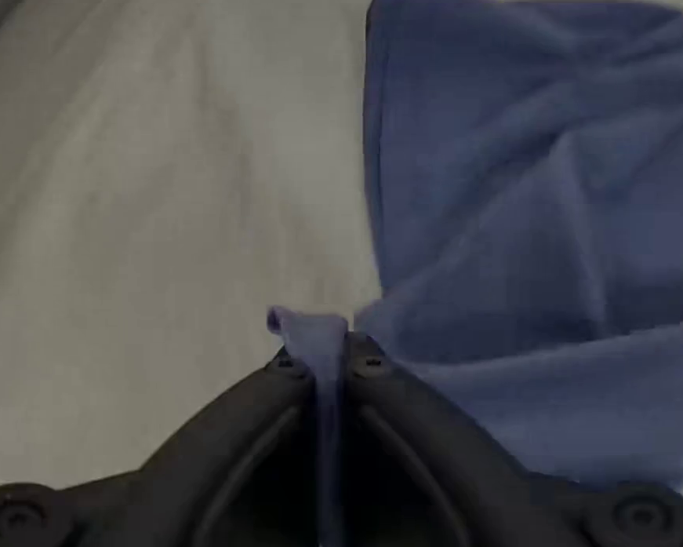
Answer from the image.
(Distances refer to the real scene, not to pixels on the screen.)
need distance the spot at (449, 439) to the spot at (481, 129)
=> Estimated: 152 millimetres.
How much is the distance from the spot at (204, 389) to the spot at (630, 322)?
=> roughly 170 millimetres
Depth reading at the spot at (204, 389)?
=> 172 millimetres or so.
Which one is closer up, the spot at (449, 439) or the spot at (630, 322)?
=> The spot at (449, 439), it seems.
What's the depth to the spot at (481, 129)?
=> It's about 187 millimetres away.
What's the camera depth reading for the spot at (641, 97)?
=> It's 178 millimetres away.
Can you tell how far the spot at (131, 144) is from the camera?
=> Looks like 221 millimetres.
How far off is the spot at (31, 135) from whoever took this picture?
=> I'd estimate 240 millimetres.
